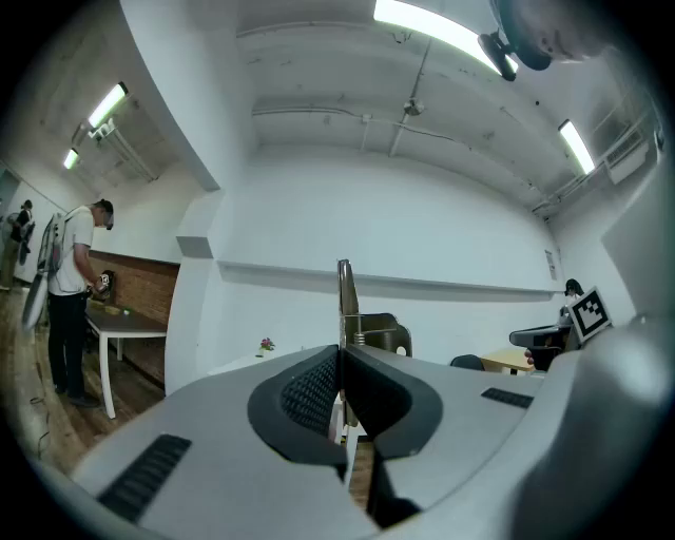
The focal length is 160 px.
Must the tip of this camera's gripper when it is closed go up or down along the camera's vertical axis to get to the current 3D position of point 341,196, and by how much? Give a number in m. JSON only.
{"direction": "up", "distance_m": 0.800}

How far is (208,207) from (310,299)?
1333 millimetres

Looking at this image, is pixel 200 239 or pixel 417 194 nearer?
pixel 200 239

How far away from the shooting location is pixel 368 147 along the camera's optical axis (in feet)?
5.861

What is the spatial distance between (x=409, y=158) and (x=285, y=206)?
181.8 centimetres

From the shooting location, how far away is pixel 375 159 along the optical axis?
1.779 meters

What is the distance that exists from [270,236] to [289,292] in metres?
0.538

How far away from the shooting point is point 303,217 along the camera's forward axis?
1.446m

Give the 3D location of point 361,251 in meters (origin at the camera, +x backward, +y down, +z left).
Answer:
(-1.383, -0.156, -0.199)

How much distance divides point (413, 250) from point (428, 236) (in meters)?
0.264

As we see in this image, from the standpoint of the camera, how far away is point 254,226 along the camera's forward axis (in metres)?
1.391

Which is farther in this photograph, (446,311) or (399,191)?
(399,191)

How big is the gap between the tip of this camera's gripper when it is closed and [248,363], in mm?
1204

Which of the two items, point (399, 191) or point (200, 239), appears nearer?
point (200, 239)

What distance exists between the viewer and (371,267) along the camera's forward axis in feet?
4.417

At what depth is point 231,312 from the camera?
1.304m

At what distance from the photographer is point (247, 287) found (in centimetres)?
138.2

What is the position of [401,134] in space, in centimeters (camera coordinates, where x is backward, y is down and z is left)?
(-154.5, -166.7, -77.4)

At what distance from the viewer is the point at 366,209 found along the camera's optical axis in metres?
1.523

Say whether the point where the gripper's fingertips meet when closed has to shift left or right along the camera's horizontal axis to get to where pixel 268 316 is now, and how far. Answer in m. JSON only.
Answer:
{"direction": "left", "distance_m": 0.633}

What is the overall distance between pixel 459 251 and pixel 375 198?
3.488 ft

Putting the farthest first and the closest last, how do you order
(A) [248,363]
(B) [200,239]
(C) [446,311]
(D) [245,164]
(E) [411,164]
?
(E) [411,164]
(D) [245,164]
(C) [446,311]
(B) [200,239]
(A) [248,363]

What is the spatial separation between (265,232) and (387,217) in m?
1.187

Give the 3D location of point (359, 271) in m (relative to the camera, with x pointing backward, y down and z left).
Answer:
(-1.328, 0.019, -0.173)

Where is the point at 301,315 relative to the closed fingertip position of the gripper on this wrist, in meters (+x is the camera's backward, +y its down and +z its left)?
(-1.239, 0.357, 0.336)

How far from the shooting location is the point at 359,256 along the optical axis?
1.367 metres

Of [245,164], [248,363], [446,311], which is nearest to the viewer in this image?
[248,363]
